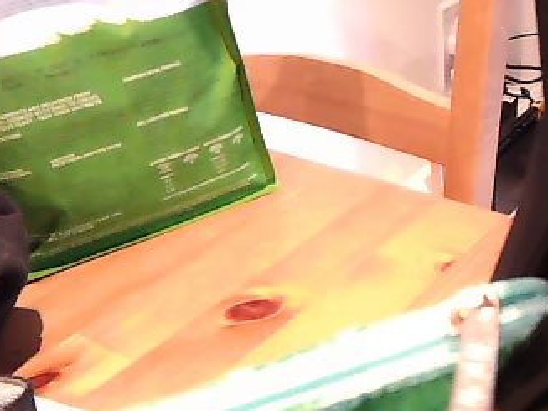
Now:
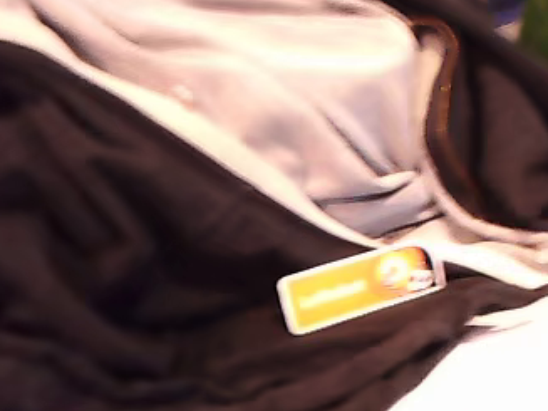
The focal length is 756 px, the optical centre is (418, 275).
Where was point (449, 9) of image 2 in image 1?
out of view
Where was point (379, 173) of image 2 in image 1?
out of view
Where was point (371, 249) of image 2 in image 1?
out of view
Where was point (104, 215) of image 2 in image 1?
out of view
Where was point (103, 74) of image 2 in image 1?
out of view
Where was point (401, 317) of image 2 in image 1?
out of view
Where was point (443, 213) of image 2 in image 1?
out of view
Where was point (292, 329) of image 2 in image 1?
out of view
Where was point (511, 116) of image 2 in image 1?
out of view
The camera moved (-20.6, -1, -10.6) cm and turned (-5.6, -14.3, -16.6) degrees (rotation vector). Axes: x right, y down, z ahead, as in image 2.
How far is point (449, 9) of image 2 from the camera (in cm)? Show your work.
In image 1: out of view, so can't triangulate
Depth by eye ≈ 49.3 cm
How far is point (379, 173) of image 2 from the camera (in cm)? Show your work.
In image 1: out of view, so can't triangulate
Depth by eye ≈ 46.8 cm
